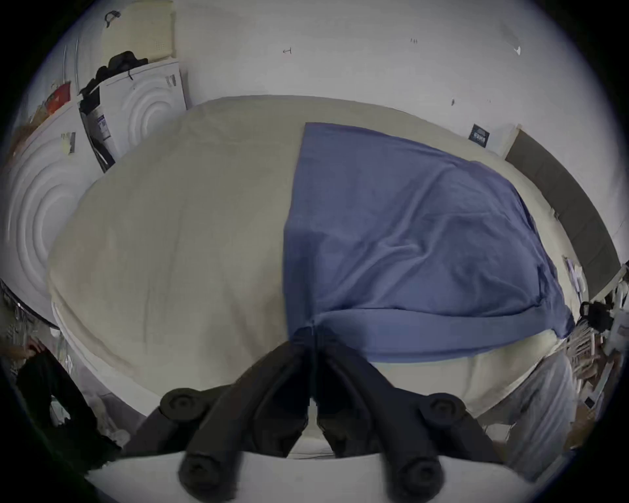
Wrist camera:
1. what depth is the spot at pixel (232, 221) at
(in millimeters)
200 millimeters
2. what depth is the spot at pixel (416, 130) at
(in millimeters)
494 millimeters
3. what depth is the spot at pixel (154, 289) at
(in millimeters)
151 millimeters
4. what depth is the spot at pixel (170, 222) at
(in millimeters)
196 millimeters
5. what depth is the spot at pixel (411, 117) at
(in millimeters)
720 millimeters
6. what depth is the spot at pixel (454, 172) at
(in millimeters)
317 millimeters
